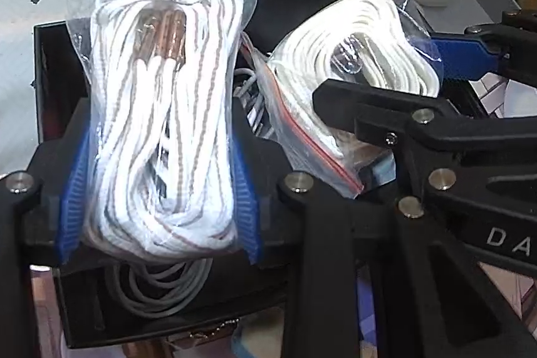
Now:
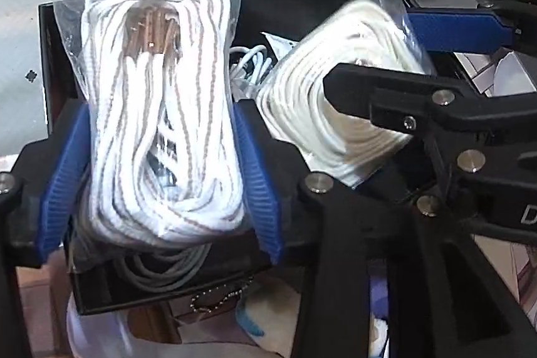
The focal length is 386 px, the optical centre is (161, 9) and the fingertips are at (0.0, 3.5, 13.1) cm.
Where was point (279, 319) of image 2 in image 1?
[274, 349]
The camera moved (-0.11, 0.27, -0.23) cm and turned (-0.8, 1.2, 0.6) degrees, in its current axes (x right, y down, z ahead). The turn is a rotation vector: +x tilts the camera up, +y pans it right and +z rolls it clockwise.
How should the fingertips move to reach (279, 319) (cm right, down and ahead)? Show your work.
In image 1: (274, 349)
Lens distortion: significant, but it mostly cancels in the depth
Corrected for the turn = (274, 349) rotated by (0.8, -1.2, -0.6) degrees = (267, 336)
Parallax in y = 336 − 319 = 17 px
Pixels from centre = 336 − 9 = 327 px
Depth = (focal length × move down − pixels from centre × move ahead) / parallax = (386 × 0.27 − 327 × (-0.23)) / 17 = (104.22 − (-75.21)) / 17 = 179.43 / 17 = 10.6 cm
Right of the camera ≈ 4.5 cm
Down from the camera ≈ 11.8 cm
From the fingertips = (right, down, depth) − fingertips = (4.5, 11.8, 10.6) − (0.0, 3.5, 13.1) = (4.5, 8.3, -2.5) cm
If I closed now, would that point be between the fingertips? no
